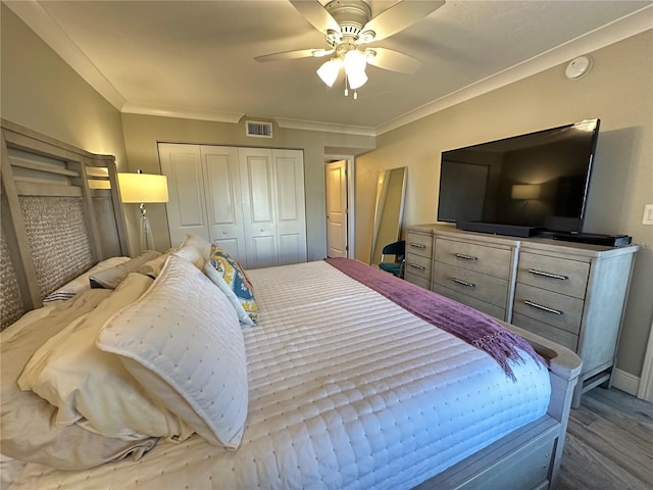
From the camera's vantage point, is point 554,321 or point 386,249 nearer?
point 554,321

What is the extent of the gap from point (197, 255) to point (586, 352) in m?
2.39

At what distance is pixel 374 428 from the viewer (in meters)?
0.77

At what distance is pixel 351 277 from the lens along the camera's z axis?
6.79 feet

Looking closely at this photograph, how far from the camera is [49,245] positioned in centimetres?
120

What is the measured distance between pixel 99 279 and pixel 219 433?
102cm

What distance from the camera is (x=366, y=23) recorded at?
1.30 m

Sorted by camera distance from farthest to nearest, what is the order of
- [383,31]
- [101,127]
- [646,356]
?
[101,127], [646,356], [383,31]

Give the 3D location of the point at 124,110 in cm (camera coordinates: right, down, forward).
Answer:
(-217, -145, 284)

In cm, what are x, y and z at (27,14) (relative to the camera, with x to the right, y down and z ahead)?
(-155, -119, 137)

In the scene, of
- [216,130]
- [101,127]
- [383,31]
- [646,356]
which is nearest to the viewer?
[383,31]

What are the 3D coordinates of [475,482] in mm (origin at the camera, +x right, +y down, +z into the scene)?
(498, 790, 876)

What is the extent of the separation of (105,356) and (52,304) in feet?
2.29

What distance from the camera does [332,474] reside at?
71 cm

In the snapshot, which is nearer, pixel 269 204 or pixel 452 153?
pixel 452 153

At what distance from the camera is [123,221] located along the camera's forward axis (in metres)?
1.89

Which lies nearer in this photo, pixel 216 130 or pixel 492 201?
pixel 492 201

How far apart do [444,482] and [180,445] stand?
0.81 meters

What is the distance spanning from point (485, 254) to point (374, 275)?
0.88 meters

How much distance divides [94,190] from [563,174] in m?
3.11

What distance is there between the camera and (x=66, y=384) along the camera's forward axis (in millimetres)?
578

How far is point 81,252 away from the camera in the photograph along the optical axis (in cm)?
147

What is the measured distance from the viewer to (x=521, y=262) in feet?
6.05
